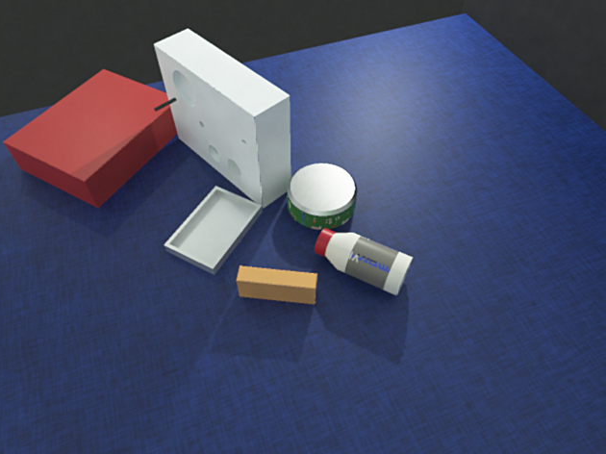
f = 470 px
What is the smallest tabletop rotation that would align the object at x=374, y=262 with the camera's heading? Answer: 63°.
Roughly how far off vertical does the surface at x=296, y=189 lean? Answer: 90°.
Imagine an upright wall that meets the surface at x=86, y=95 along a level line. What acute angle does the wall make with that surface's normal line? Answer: 0°.
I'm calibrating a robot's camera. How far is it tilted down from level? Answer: 52°.
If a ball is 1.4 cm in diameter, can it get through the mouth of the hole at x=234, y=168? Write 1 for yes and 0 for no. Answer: 1
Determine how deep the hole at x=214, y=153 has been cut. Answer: 0.7 cm.
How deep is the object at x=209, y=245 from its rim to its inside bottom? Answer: 0.8 cm.
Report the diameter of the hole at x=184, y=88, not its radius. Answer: 4.5 cm.
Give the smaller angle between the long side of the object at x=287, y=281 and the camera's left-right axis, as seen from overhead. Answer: 6°.
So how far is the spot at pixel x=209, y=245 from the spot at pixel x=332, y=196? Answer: 15.6 cm.
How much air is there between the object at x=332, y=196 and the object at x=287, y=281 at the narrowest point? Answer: 8.0 cm.
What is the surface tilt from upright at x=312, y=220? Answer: 0°.
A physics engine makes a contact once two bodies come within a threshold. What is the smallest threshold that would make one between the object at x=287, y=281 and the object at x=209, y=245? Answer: 3.3 cm.
